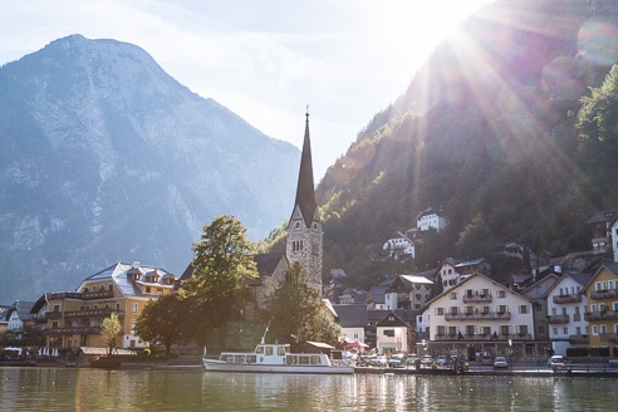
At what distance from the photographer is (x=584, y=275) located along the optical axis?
253 ft

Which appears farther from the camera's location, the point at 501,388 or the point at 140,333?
the point at 140,333

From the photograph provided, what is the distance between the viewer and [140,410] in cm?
2090

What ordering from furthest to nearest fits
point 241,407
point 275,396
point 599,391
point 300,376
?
point 300,376 > point 599,391 > point 275,396 > point 241,407

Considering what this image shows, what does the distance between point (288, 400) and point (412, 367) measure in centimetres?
4207

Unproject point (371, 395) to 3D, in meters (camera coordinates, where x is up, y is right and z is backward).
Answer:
(-9.17, 3.00, -31.86)

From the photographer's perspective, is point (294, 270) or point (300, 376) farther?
point (294, 270)

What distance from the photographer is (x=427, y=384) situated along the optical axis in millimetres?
42707

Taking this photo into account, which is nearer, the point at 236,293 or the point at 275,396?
the point at 275,396

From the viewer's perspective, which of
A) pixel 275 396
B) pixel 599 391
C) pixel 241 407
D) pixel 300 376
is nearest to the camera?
pixel 241 407

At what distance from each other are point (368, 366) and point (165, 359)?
2148 cm

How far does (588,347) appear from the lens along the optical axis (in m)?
66.9

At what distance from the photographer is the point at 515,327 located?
258ft

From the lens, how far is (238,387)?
35335 mm

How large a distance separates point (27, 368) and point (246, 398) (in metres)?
48.6

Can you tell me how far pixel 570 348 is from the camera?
2698 inches

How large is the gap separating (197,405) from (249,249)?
50.8 meters

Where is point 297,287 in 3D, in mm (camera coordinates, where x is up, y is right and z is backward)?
(-8667, -1292, -70382)

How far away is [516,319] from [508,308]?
1.65 metres

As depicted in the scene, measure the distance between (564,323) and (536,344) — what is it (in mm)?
4775

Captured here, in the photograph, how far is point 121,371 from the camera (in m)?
61.0

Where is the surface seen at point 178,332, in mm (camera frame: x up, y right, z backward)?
(-13253, -13635, -68931)

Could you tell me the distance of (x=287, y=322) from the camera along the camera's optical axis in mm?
69447
